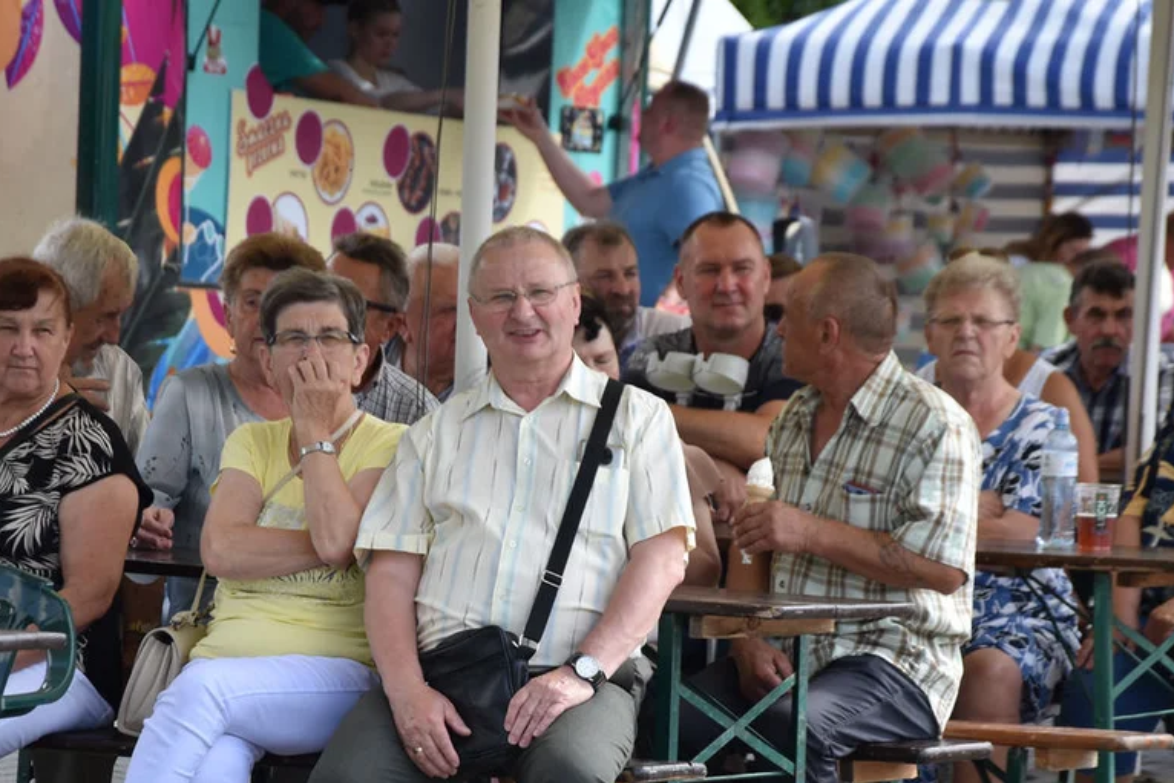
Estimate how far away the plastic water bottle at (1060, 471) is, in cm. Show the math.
Opposite edges: (1061, 409), (1055, 549)
Physical size ≈ 38.8 cm
Apparent size = √((1061 − 1055)² + (549 − 409)²) = 140 px
Focal length ≈ 4760 px
Depth = focal length × physical size ÷ apparent size = 4760 × 38.8 ÷ 140 = 1319.2 cm
